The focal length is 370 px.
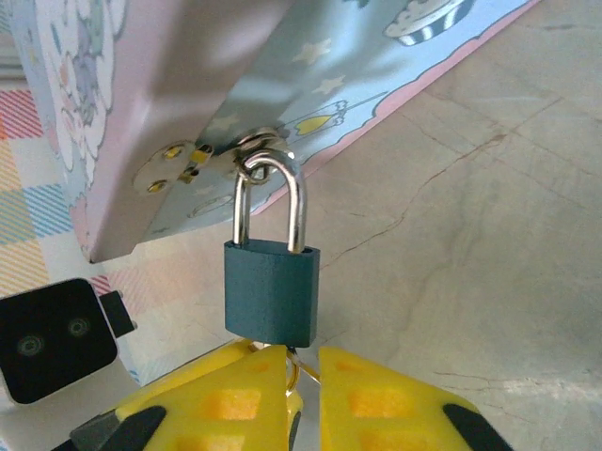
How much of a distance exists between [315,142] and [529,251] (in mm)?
62

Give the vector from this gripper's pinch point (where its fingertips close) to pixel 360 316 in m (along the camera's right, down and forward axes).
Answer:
(0.023, -0.001, 0.046)

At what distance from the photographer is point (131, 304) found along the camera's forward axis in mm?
489

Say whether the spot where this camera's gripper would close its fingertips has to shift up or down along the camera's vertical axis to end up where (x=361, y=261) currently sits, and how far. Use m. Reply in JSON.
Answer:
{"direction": "up", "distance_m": 0.023}

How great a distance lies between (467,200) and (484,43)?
0.123 feet

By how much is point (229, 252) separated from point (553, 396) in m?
0.088

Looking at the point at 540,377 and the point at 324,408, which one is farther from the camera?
the point at 540,377

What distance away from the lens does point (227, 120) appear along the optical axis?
72mm

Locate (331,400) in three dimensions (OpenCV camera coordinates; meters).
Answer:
(0.006, 0.031, 0.065)

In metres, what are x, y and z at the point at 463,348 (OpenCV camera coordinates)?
(0.049, 0.036, 0.107)

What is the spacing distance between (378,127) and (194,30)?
7.8 cm

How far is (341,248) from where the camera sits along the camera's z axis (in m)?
0.138

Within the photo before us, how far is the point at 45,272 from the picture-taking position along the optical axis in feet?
1.986

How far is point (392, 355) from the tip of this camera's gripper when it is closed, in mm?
51

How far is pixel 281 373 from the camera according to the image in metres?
0.076

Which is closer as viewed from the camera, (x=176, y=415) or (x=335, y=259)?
(x=176, y=415)

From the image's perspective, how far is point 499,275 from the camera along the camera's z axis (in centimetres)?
9.4

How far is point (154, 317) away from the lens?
0.398 m

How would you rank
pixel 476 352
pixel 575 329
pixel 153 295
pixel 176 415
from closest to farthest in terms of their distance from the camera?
pixel 176 415 → pixel 575 329 → pixel 476 352 → pixel 153 295

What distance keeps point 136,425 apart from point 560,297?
91 millimetres

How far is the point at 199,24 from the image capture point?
0.147 ft

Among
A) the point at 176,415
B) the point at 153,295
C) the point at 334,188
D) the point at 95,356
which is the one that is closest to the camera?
the point at 176,415

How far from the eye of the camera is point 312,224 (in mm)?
149

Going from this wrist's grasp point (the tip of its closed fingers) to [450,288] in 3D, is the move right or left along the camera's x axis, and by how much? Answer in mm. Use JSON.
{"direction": "right", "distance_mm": 43}

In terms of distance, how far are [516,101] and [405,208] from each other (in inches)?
1.61

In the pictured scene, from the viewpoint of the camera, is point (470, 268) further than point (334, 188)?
No

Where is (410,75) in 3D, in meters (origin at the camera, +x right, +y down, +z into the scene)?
(0.027, -0.036, 0.088)
